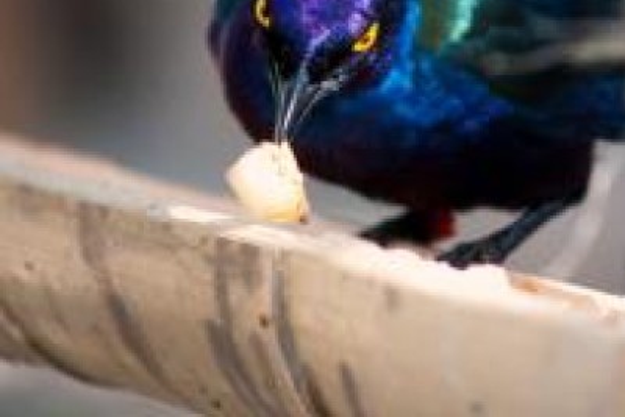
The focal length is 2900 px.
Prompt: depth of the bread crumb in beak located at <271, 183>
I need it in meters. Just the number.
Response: 0.506

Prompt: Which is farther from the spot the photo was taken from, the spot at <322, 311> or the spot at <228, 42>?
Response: spot at <228, 42>

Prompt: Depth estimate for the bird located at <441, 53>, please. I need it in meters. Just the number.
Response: 0.540

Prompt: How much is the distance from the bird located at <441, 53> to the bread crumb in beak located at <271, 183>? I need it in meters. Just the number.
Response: 0.050

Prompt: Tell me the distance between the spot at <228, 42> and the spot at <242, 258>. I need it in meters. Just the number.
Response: 0.071

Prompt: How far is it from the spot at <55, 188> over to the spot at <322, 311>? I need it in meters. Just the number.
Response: 0.077

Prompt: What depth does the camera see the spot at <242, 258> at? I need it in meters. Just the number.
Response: 0.494

